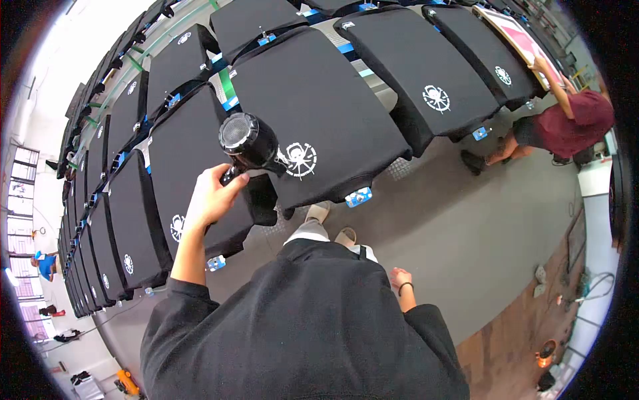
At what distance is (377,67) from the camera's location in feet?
2.002

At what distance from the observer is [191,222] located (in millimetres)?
281

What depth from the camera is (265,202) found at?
0.654 metres

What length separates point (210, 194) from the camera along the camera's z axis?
0.296 m

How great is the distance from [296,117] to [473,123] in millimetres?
605

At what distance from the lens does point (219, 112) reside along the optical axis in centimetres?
65.5

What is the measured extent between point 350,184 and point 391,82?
1.326 ft

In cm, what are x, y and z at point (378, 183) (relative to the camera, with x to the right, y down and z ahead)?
(45.4, -11.6, 138.2)

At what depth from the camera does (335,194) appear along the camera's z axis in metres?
0.576

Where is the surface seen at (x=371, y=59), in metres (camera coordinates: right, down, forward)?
(0.210, -0.511, 0.593)

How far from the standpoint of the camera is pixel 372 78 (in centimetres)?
124.5

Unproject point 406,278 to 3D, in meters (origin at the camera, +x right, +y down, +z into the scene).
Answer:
(0.312, 0.264, 0.604)

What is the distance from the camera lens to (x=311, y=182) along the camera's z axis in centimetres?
57.6

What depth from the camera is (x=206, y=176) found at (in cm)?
30.4

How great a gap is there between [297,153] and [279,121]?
4.86 inches

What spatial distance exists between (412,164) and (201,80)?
1.336 m
